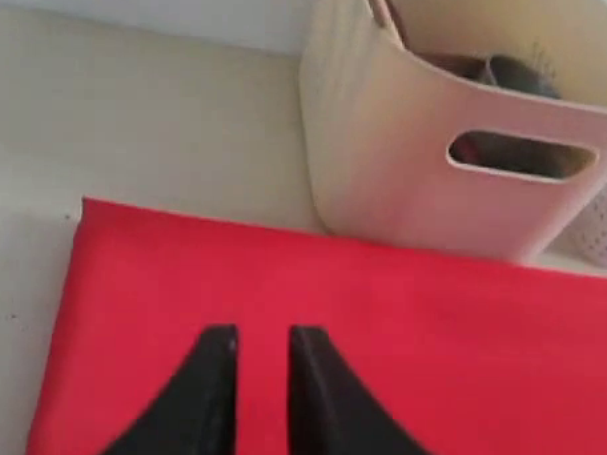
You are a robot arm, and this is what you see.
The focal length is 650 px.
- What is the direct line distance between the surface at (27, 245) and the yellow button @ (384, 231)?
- No yellow button in view, so I can't say.
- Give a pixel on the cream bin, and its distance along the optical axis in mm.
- (438, 135), 331 mm
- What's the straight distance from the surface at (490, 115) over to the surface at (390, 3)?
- Somewhere around 240 mm.
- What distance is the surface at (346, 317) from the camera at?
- 353 mm or so.
